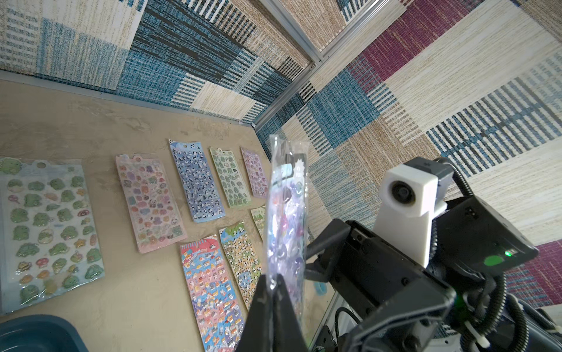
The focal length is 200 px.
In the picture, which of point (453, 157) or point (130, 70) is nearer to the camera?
point (130, 70)

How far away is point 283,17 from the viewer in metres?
0.529

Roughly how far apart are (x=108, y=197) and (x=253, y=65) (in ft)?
1.722

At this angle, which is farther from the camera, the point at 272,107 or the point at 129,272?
the point at 272,107

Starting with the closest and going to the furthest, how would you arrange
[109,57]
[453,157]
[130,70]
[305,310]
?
[305,310]
[109,57]
[130,70]
[453,157]

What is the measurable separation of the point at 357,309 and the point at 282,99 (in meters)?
0.800

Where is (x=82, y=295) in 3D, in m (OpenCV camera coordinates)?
(-0.265, 0.163, 0.274)

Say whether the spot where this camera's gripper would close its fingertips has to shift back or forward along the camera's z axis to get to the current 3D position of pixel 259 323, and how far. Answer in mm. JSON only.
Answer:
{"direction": "back", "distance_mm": 30}

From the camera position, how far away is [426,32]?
59.6 centimetres

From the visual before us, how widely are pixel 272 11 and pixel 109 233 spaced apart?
0.569 meters

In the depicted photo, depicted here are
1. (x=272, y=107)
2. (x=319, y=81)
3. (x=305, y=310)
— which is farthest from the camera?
(x=272, y=107)

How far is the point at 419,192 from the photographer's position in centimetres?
14.6

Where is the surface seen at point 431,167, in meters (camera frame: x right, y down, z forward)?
(0.129, -0.003, 0.158)

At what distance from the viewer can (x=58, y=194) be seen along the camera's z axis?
308 millimetres

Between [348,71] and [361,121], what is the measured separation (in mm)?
184

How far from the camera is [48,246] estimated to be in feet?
0.899

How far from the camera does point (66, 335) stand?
217mm

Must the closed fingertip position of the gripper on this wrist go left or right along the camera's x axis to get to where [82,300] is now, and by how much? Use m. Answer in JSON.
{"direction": "left", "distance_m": 0.263}

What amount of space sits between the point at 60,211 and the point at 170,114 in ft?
1.129

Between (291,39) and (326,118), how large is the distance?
28.7cm

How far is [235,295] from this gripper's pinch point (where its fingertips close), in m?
0.404

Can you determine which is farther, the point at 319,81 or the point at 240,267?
the point at 319,81

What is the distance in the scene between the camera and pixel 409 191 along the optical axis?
0.507 ft

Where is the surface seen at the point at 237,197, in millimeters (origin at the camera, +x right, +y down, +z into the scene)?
(-104, 76, 592)

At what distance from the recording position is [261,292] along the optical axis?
3.10 inches

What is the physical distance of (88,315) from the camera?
0.884 ft

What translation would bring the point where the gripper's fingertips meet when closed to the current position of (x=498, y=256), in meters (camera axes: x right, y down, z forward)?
(0.194, 0.018, 0.073)
